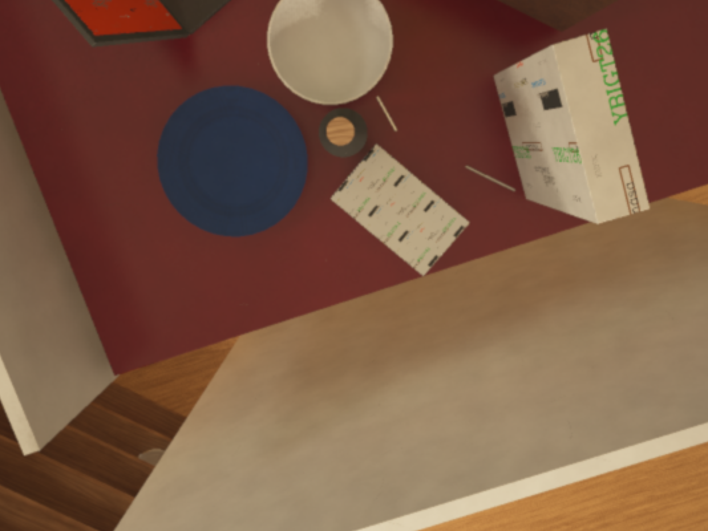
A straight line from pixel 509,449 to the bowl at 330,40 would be 0.59 m long.
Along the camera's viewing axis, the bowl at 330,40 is 0.89 m out.
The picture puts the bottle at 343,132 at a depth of 0.69 m.
